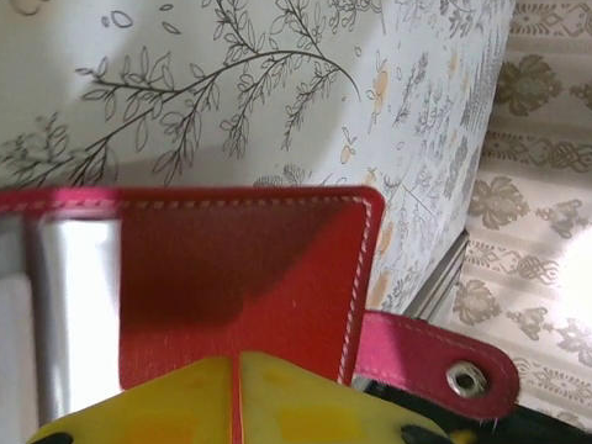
**Question:** How far must the fingertips go to be at the card holder at (242, 275)?
**Answer:** 0.020 m

